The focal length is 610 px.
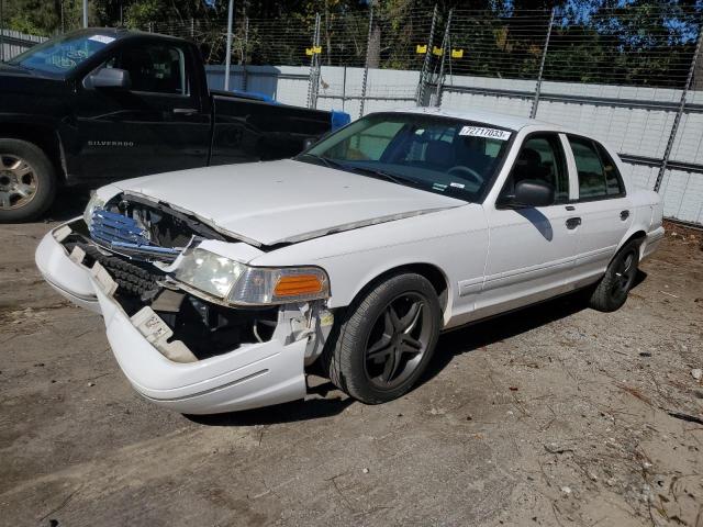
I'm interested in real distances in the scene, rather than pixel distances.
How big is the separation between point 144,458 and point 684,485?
2.57 metres

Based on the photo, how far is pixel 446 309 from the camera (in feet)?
11.6

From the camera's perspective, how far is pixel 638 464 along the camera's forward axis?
10.2 ft

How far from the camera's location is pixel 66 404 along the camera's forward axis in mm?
3025

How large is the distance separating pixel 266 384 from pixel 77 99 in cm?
428

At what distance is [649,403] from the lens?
3.81 metres

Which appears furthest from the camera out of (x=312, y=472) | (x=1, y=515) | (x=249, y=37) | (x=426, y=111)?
(x=249, y=37)

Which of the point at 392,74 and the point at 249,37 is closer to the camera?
the point at 392,74

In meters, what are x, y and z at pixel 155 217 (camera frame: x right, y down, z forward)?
(-1.09, -0.25, 3.37)

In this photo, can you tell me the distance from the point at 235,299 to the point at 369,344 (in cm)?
90

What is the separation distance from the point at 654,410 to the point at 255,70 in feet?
51.6

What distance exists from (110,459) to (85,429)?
28 cm

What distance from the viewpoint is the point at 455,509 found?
2602 mm

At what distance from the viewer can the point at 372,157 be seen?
4.32 meters

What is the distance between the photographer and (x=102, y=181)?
6.08m

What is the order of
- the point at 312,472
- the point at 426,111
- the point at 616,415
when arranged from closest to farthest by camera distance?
the point at 312,472, the point at 616,415, the point at 426,111

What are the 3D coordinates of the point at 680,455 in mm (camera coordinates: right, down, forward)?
(1760, 1025, 3238)

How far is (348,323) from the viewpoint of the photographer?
2.99 m

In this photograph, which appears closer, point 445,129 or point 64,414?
point 64,414

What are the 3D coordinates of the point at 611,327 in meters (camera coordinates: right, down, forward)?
(2.21, 0.55, 5.14)

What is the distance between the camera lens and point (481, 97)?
11828 millimetres

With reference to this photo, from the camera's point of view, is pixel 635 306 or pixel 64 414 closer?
pixel 64 414

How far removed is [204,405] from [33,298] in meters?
2.30
